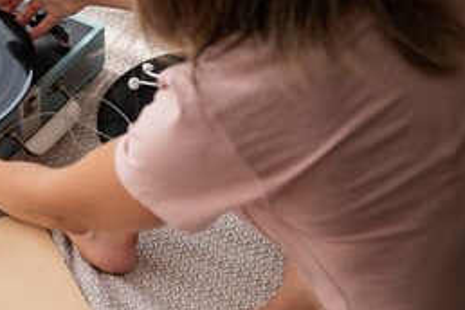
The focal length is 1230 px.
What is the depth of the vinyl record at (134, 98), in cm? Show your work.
Endpoints: (175, 54), (101, 142)
Real size ≈ 16.2 cm
Size in pixels = √((175 − 101)² + (142 − 54)²) = 115 px
Distance from the camera = focal length × real size ÷ size in pixels = 1230 × 16.2 ÷ 115 = 173.3 cm
